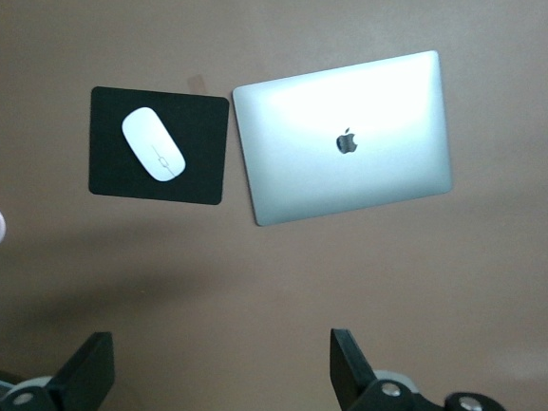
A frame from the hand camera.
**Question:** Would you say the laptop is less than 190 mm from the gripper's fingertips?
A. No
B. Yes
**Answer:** A. No

